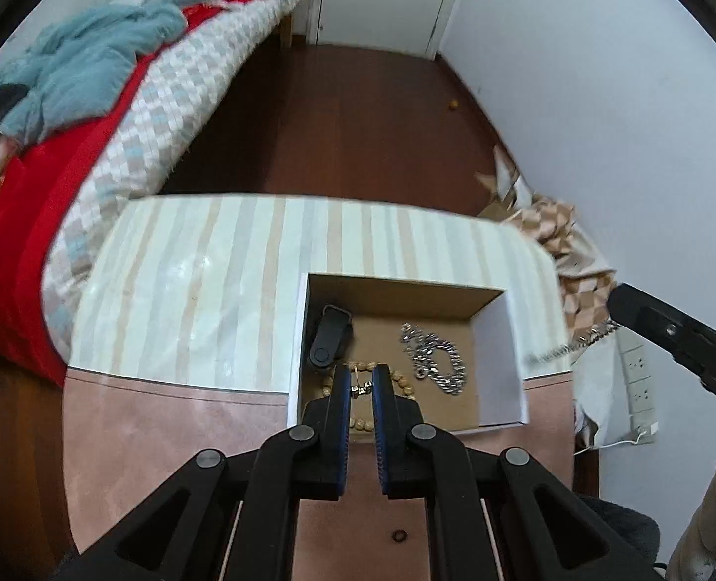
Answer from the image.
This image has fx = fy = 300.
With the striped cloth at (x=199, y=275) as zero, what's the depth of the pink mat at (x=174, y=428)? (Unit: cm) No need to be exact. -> -7 centimeters
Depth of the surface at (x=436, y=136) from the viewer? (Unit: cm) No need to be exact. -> 120 centimeters
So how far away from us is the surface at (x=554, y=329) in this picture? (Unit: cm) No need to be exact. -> 32 centimeters
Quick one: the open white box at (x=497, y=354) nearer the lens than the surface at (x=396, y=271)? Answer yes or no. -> Yes
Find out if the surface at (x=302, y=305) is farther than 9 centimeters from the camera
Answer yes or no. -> Yes
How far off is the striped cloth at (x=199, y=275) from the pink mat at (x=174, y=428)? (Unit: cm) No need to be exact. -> 15 centimeters
